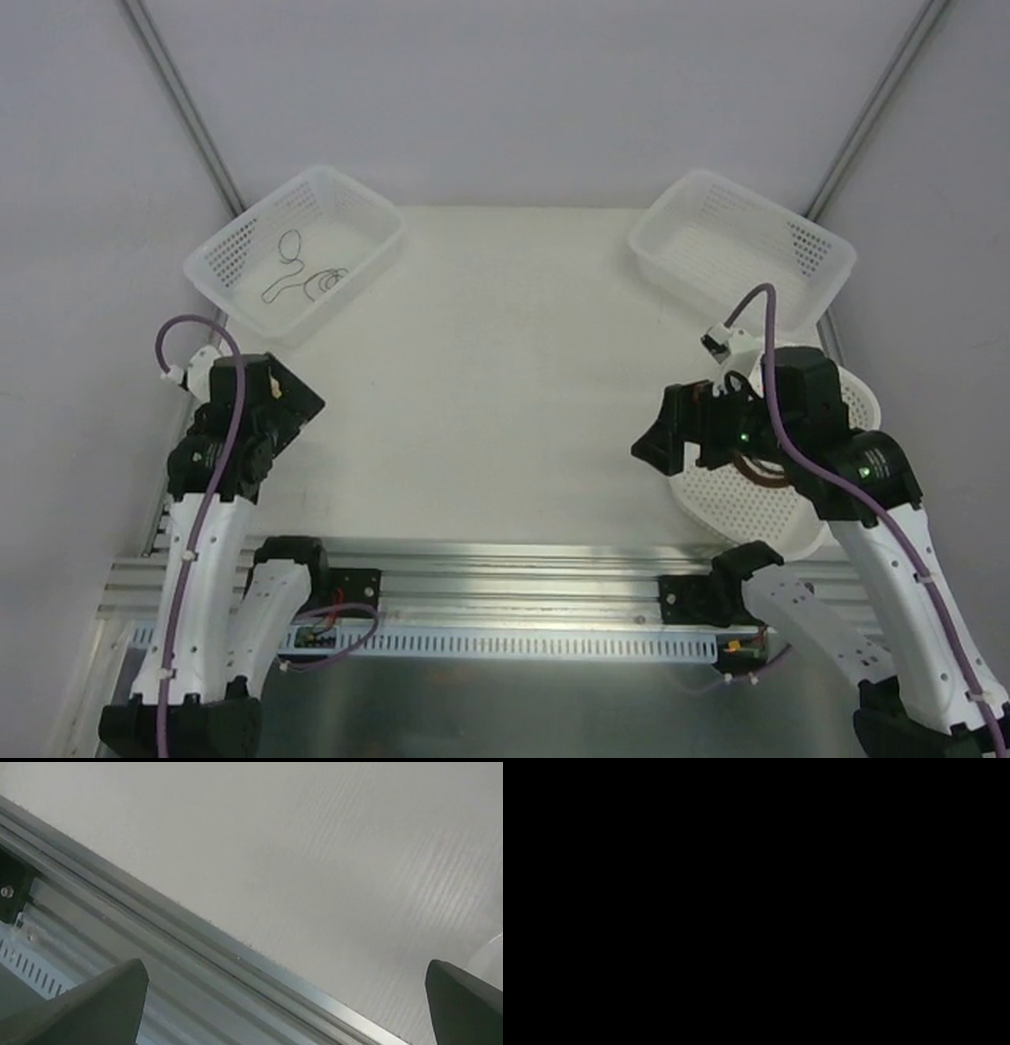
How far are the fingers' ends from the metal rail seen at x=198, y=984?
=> 32.0 centimeters
